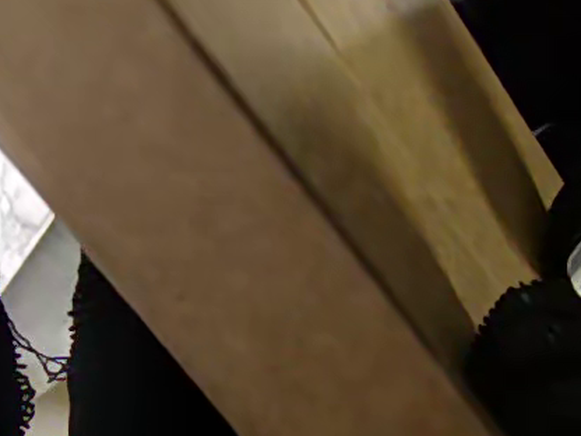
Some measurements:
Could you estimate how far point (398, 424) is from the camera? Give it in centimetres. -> about 7.5 centimetres
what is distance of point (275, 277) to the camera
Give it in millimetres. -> about 77 millimetres
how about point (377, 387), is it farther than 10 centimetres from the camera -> no
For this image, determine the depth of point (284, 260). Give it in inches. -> about 3.0 inches
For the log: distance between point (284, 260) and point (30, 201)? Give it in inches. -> about 17.0 inches
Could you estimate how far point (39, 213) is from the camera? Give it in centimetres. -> about 50.5 centimetres
